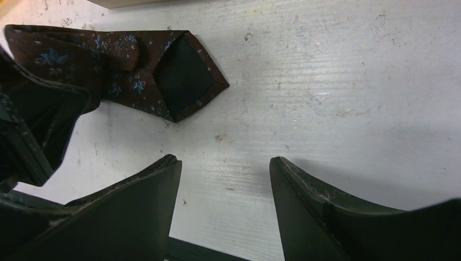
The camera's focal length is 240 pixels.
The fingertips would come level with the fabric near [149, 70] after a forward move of 9 cm.
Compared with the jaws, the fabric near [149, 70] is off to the left.
